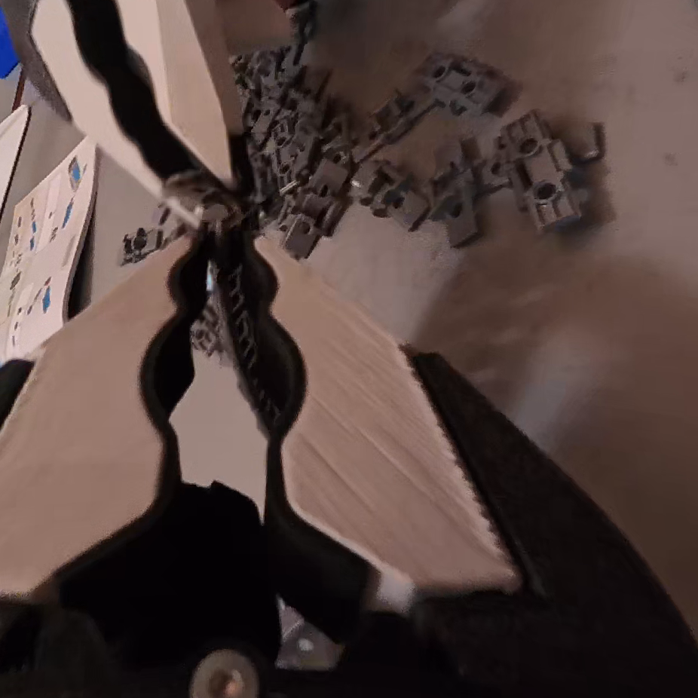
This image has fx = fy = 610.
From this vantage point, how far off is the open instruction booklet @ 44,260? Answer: approx. 38.1 cm
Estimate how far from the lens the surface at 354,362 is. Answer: approx. 9.6 cm
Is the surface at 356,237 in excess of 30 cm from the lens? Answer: no
